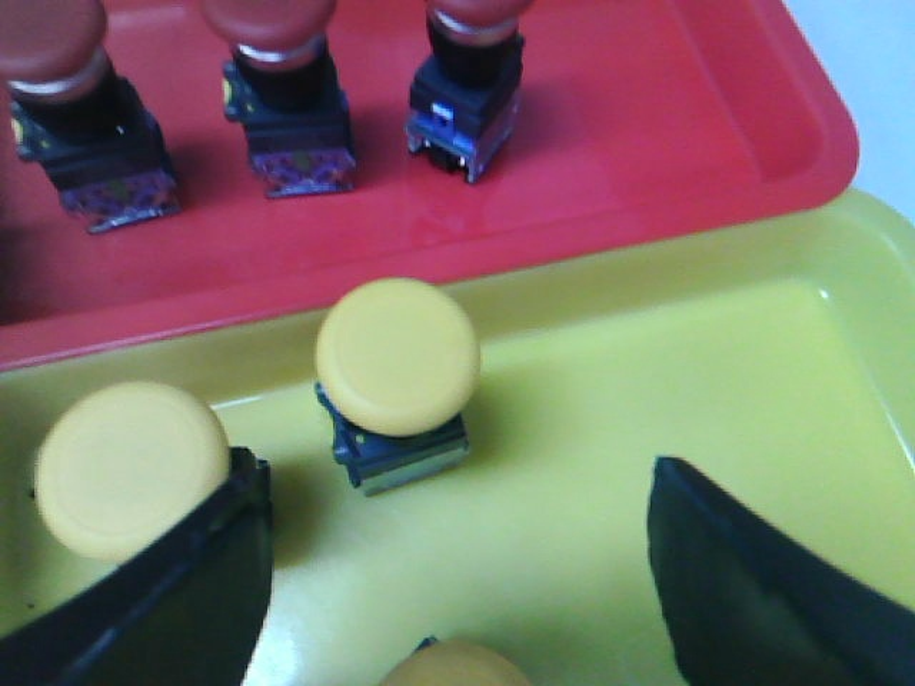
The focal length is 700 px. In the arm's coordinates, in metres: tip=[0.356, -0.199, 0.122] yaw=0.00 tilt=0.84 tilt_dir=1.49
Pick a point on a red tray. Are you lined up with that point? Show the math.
Red tray: at (678, 117)
Where the gripper would land if lowered straight down: (440, 598)
Gap right in the picture: about 0.101 m
Gap up in the picture: about 0.190 m
Picture right, in the arm's axes = (cos(yaw), sin(yaw)) = (cos(0.00), sin(0.00)) = (1.000, 0.000)
Picture up, in the arm's axes = (-sin(yaw), cos(yaw)) = (0.000, 1.000)
Move = gap right * picture right + gap up * picture up = 0.101 * (1.000, 0.000) + 0.190 * (0.000, 1.000) = (0.101, 0.190) m
Goal = tip + move = (0.356, -0.199) + (0.101, 0.190) = (0.457, -0.009) m
Distance to move = sqrt(0.101^2 + 0.190^2) = 0.215 m
Lined up (within 0.02 m)? 0.215 >= 0.02, so no
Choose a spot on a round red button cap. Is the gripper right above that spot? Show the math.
Round red button cap: at (265, 25)
Where the gripper would land if lowered straight down: (440, 598)
Gap right in the picture: about -0.053 m
Gap up in the picture: about 0.141 m
Picture right, in the arm's axes = (cos(yaw), sin(yaw)) = (cos(0.00), sin(0.00)) = (1.000, 0.000)
Picture up, in the arm's axes = (-sin(yaw), cos(yaw)) = (0.000, 1.000)
Move = gap right * picture right + gap up * picture up = -0.053 * (1.000, 0.000) + 0.141 * (0.000, 1.000) = (-0.053, 0.141) m
Goal = tip + move = (0.356, -0.199) + (-0.053, 0.141) = (0.303, -0.058) m
Distance to move = sqrt((-0.053)^2 + 0.141^2) = 0.151 m
Lined up (within 0.02 m)? 0.151 >= 0.02, so no
